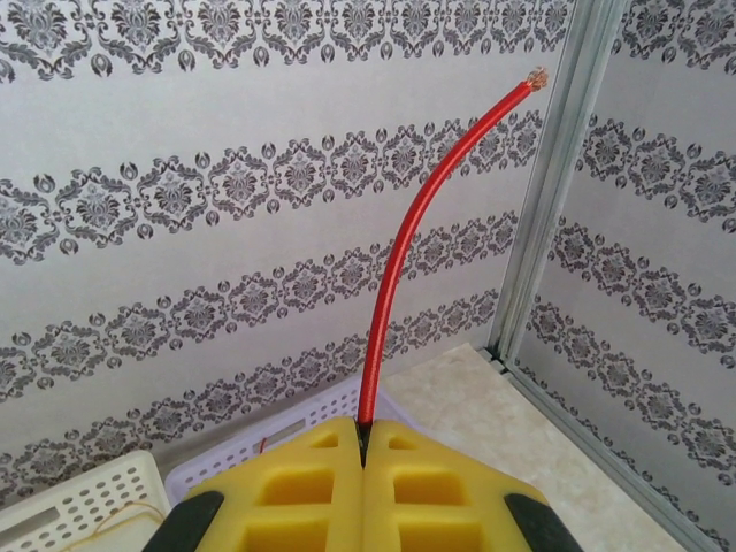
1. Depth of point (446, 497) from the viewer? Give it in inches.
~2.9 in.
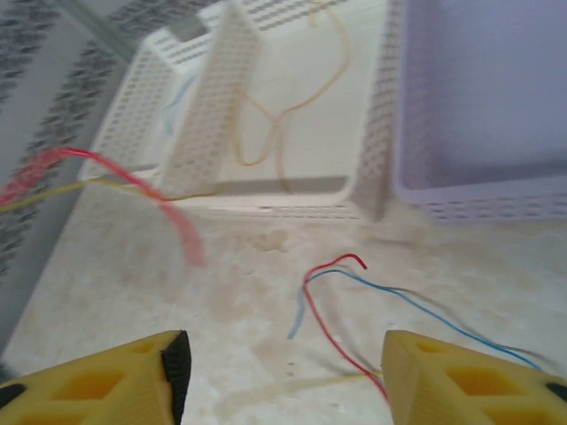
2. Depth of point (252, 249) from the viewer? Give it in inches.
~15.7 in.
